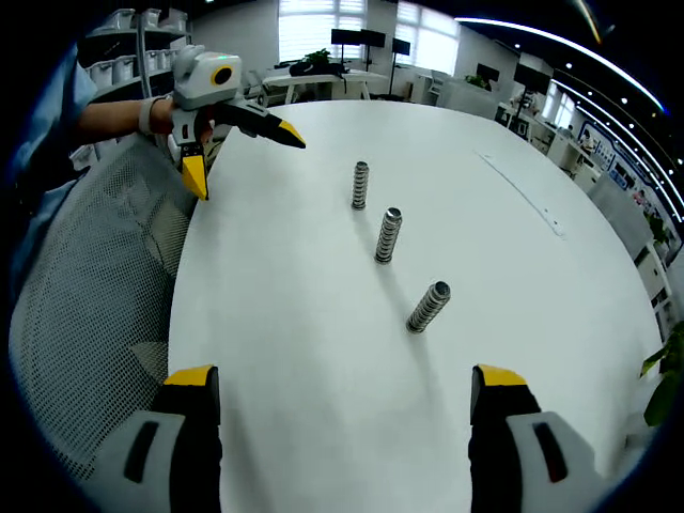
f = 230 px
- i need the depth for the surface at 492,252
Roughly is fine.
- 0.23 metres.
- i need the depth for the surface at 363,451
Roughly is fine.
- 0.12 metres.
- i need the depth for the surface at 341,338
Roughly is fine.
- 0.17 metres.
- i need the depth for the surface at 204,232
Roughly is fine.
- 0.24 metres.
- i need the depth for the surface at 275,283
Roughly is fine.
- 0.20 metres.
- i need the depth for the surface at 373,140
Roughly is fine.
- 0.41 metres.
